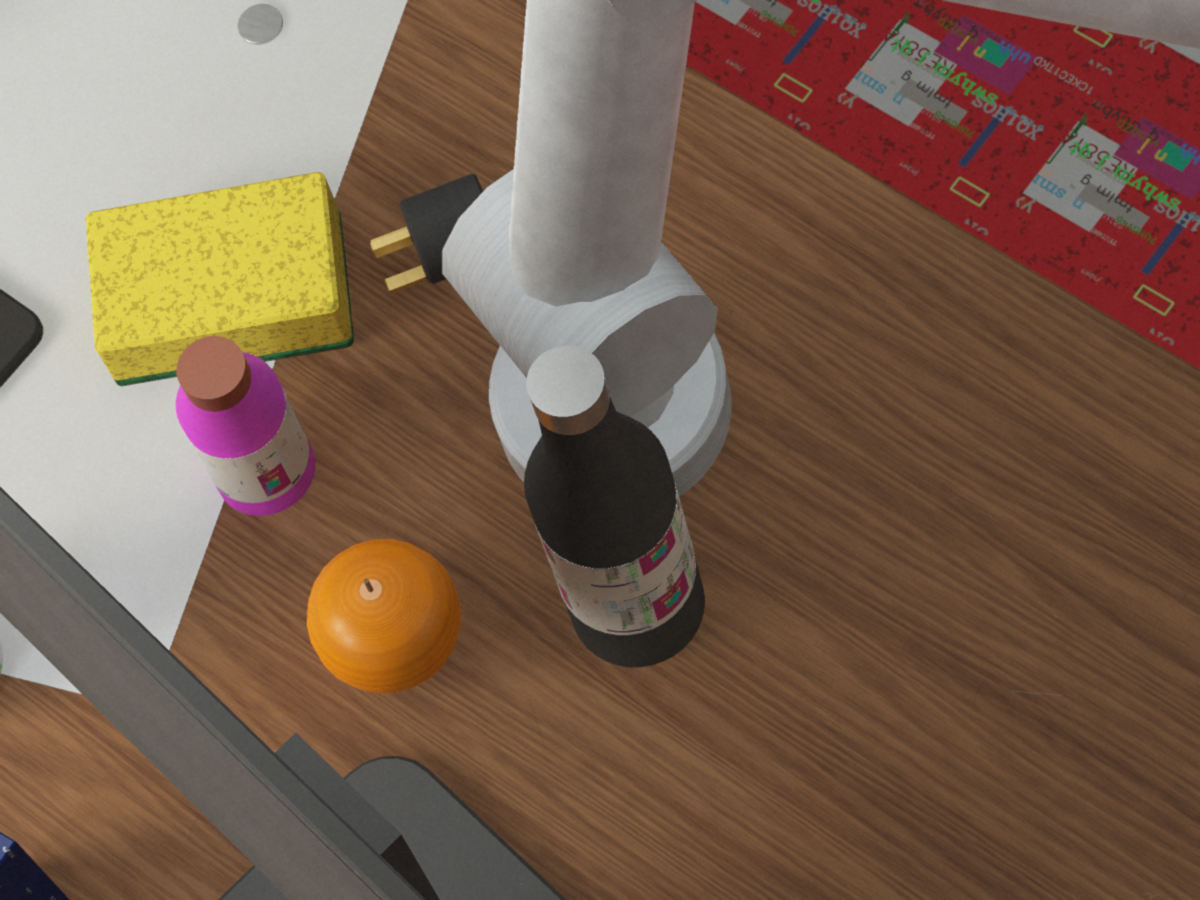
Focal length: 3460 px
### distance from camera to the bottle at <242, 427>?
Along the camera's viewing axis, the bottle at <242, 427> is 1.50 metres out.

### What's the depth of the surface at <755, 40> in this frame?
Along the camera's viewing axis, the surface at <755, 40> is 2.66 metres out.

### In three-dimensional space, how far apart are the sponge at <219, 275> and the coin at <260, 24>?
The estimated distance from the coin at <260, 24> to the sponge at <219, 275> is 0.16 metres.

